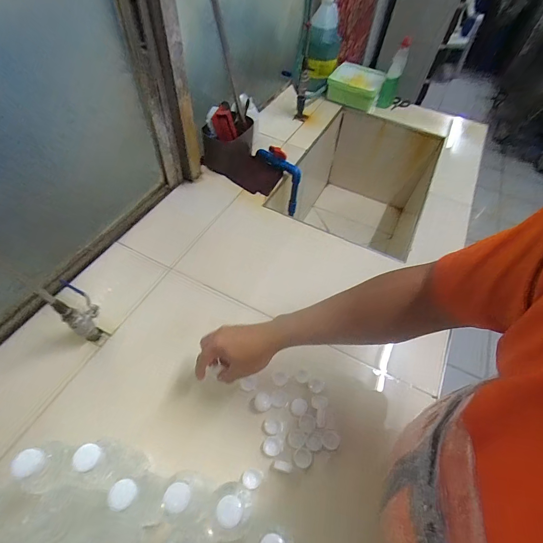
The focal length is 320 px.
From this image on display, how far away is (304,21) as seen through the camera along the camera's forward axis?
41.44 inches

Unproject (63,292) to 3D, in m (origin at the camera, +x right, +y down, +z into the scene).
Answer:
(-0.438, 0.045, 0.666)

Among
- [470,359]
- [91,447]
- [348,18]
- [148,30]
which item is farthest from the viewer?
[348,18]

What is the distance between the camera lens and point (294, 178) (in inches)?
38.69

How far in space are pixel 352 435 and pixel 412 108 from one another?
144.4 centimetres

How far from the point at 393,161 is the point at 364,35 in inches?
40.30

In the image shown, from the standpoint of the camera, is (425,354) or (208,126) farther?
(208,126)

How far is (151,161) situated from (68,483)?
0.704 m

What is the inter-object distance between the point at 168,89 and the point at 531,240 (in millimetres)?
739

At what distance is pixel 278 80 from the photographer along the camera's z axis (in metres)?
1.389

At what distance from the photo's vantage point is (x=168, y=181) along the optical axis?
0.885 metres

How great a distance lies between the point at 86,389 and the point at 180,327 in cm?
18.8

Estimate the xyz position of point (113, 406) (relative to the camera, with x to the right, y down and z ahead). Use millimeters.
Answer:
(-272, 232, 543)

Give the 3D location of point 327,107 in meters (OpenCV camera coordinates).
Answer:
(0.238, -0.702, 1.354)

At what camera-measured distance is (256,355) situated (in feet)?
1.521

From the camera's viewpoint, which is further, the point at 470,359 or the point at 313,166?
the point at 313,166

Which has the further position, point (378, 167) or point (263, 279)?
point (378, 167)

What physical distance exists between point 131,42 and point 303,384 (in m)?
0.730

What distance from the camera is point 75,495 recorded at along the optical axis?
0.372 m

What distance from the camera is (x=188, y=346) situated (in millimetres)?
625

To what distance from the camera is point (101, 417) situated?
530 mm

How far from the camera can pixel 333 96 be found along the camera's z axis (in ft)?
4.322

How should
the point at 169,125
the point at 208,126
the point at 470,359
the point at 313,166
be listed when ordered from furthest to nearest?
the point at 313,166 > the point at 208,126 > the point at 169,125 > the point at 470,359
